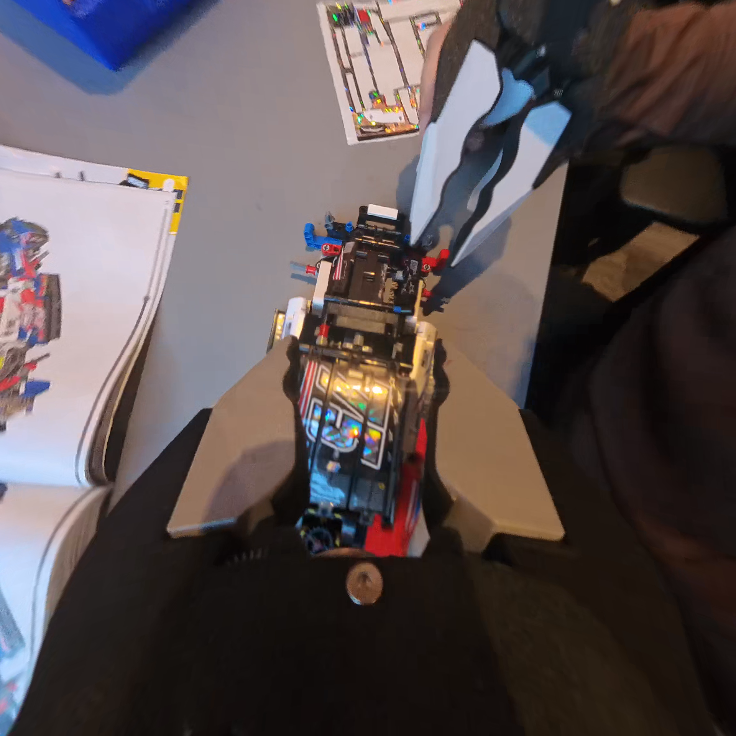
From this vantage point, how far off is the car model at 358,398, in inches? 7.1in.
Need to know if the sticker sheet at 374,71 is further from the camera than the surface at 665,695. Yes.
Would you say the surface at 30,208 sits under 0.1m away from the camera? No.
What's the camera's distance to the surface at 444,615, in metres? 0.046m.
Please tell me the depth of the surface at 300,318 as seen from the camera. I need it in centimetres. 20.7cm.
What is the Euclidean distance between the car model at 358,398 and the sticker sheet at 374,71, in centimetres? 32.6cm.
